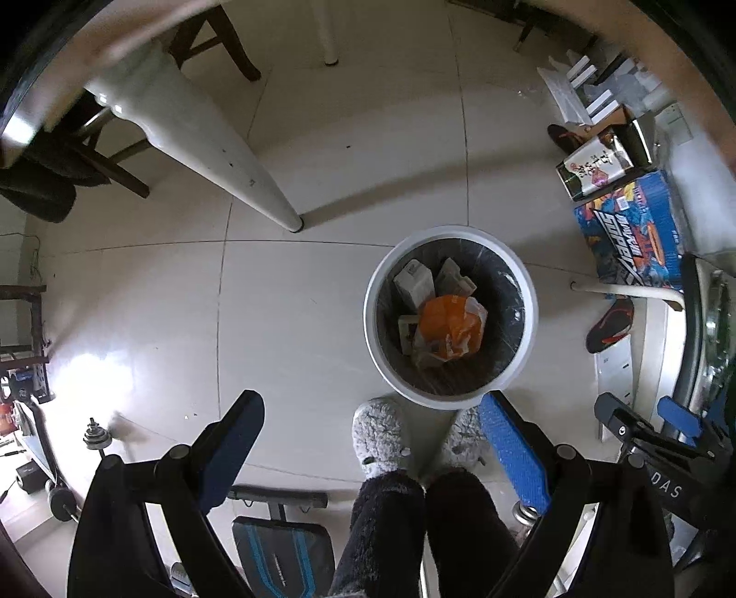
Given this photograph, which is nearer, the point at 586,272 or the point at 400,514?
the point at 400,514

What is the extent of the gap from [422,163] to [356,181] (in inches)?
6.71

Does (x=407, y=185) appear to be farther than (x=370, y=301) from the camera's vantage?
Yes

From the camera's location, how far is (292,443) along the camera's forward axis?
25.23 inches

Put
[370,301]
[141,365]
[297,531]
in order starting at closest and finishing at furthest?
[370,301]
[297,531]
[141,365]

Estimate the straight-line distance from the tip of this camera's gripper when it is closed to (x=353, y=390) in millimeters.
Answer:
523

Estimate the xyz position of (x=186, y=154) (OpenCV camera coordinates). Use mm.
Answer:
(-193, -169, 212)

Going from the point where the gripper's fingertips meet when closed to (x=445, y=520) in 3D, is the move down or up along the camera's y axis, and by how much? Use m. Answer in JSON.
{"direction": "down", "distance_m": 0.350}

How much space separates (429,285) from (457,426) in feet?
1.16

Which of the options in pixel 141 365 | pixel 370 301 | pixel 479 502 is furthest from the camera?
pixel 141 365

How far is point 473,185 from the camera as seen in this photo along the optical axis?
610 millimetres

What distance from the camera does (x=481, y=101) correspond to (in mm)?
597

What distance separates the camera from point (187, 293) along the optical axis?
0.64 meters

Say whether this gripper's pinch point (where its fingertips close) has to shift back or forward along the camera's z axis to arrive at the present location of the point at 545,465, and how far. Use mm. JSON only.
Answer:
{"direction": "back", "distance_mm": 67}

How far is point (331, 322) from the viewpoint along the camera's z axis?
2.066 feet

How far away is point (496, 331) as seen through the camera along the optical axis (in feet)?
1.41

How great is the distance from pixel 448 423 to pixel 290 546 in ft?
1.84

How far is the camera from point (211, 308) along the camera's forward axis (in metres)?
0.64

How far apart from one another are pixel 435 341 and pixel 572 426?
1.978 ft

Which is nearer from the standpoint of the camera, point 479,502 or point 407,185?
point 479,502

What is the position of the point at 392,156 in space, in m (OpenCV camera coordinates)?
(0.058, -0.392, 0.614)

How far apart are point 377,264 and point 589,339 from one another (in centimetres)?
62.4

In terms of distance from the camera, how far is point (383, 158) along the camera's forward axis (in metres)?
0.61

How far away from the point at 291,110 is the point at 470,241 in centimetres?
64.8

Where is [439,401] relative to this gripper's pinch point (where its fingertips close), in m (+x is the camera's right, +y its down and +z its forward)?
(0.094, 0.083, 0.226)

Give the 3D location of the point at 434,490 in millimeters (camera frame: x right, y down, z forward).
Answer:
(141, 380, 505)

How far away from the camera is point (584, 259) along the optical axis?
1.980 ft
